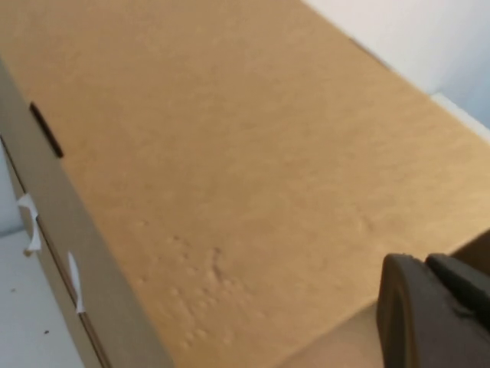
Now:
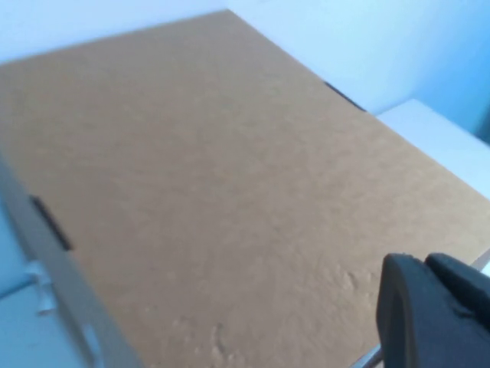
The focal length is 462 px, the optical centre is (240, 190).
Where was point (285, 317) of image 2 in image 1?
[290, 250]
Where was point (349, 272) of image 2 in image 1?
[364, 215]
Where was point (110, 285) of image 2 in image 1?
[102, 197]
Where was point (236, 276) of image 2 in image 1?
[240, 205]
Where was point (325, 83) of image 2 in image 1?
[350, 40]
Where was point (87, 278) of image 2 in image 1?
[77, 187]
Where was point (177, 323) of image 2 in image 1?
[171, 242]
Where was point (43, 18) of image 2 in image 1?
out of view
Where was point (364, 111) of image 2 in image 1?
[389, 69]
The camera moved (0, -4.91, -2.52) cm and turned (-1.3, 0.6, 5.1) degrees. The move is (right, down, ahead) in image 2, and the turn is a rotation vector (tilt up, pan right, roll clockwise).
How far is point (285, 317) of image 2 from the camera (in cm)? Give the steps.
Match in image 1: (290, 250)
Lens distortion: small
With the camera's turn undone = (290, 250) rotated by (1.3, -0.6, -5.1) degrees = (290, 235)
Disparity in y = 235 - 317 = -82 px
Pixels from centre = 235 - 190 = 45 px
Depth = (focal length · move down - pixels from centre · move ahead) / disparity = (462 · (-4.91) - 45 · (-2.52)) / (-82) = (-2268.42 - (-113.4)) / (-82) = -2155.02 / (-82) = 26.3 cm
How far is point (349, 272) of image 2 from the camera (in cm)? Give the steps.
Match in image 1: (364, 215)
Lens distortion: small
With the camera's turn undone = (364, 215) rotated by (1.3, -0.6, -5.1) degrees = (360, 194)
Disparity in y = 194 - 272 = -78 px
Pixels from centre = 194 - 190 = 4 px
Depth = (focal length · move down - pixels from centre · move ahead) / disparity = (462 · (-4.91) - 4 · (-2.52)) / (-78) = (-2268.42 - (-10.08)) / (-78) = -2258.34 / (-78) = 29.0 cm
